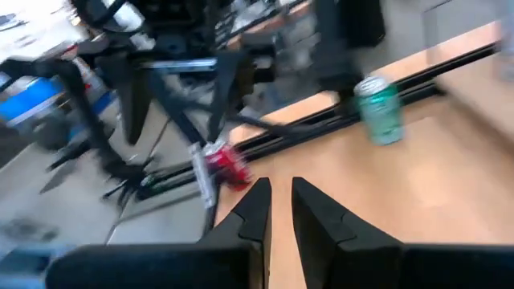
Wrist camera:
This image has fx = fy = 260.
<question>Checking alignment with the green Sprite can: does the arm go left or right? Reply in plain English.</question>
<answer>Right, as far as I can tell.</answer>
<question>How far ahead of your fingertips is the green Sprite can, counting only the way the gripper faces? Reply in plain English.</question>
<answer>35 centimetres ahead.</answer>
